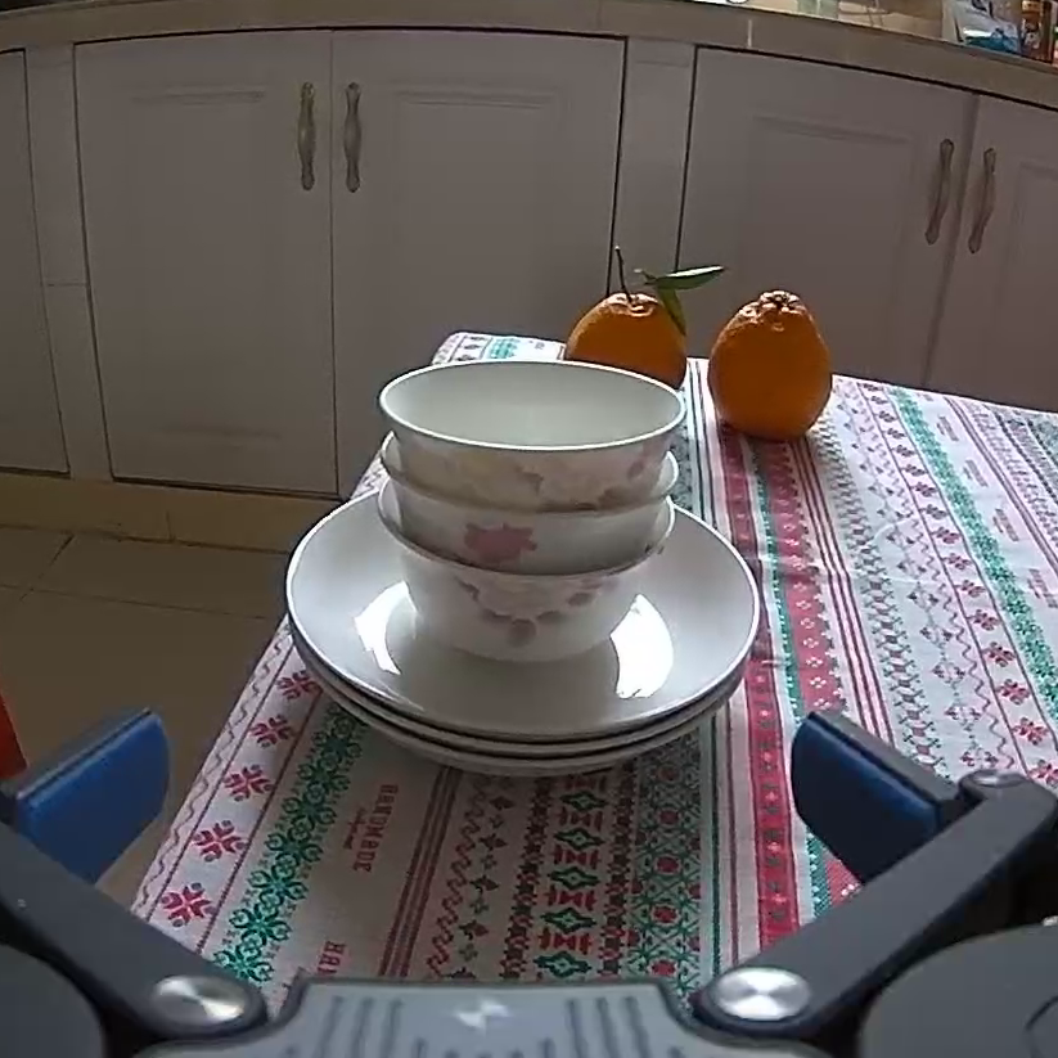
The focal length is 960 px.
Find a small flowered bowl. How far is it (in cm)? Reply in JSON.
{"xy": [502, 616], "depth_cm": 33.1}
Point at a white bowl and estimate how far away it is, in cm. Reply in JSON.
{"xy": [537, 459], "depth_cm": 30.2}
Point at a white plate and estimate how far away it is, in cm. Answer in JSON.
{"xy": [687, 634], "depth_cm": 37.1}
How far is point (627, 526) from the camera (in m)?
0.321
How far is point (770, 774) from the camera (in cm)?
34.2
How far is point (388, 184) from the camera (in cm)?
121.0
